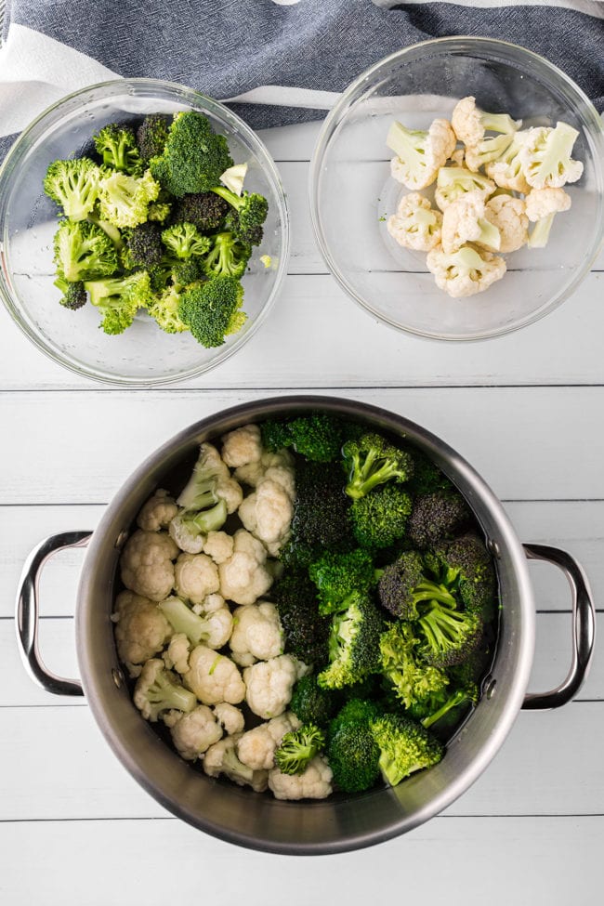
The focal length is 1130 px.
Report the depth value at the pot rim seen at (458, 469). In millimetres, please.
658

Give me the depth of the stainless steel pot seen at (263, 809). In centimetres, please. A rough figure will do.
70

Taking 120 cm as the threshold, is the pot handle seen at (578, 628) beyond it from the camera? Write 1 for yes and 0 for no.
0

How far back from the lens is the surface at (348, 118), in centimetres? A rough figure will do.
71

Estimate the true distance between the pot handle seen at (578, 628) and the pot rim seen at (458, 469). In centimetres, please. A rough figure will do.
12

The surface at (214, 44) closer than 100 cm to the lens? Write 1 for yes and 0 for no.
1

